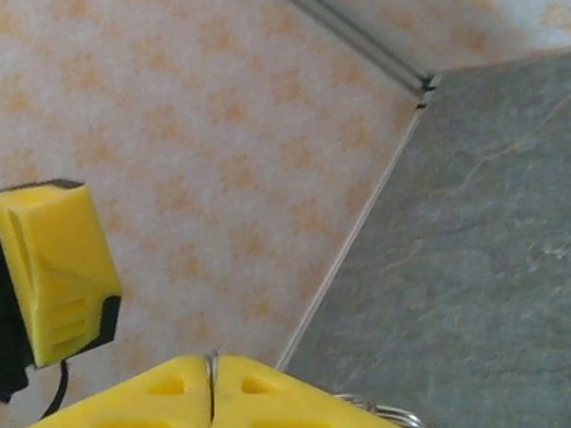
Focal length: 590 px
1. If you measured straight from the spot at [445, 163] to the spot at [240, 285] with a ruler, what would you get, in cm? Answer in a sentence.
Going straight from the spot at [445, 163] to the spot at [240, 285] covers 32.1 cm.
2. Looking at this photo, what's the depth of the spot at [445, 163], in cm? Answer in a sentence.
Along the camera's viewing axis, the spot at [445, 163] is 70.5 cm out.
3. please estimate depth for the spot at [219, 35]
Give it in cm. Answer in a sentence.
Relative to the camera, the spot at [219, 35] sits at a depth of 76.9 cm.
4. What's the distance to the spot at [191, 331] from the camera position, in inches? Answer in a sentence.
Measured from the camera, the spot at [191, 331] is 32.0 in away.
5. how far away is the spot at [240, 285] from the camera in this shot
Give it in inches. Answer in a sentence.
Looking through the camera, the spot at [240, 285] is about 32.7 in away.
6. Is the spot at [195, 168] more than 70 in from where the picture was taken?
No.
